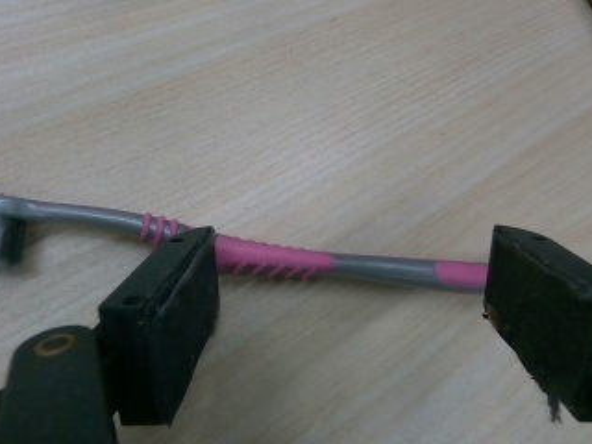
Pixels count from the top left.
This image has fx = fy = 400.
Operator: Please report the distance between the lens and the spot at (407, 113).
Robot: 14.4 centimetres
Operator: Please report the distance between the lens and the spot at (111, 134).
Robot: 11.9 centimetres
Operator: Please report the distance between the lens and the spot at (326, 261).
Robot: 11.4 centimetres
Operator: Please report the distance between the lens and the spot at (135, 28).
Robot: 13.0 centimetres
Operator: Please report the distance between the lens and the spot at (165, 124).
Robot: 12.3 centimetres
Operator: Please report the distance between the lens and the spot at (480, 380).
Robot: 12.0 centimetres
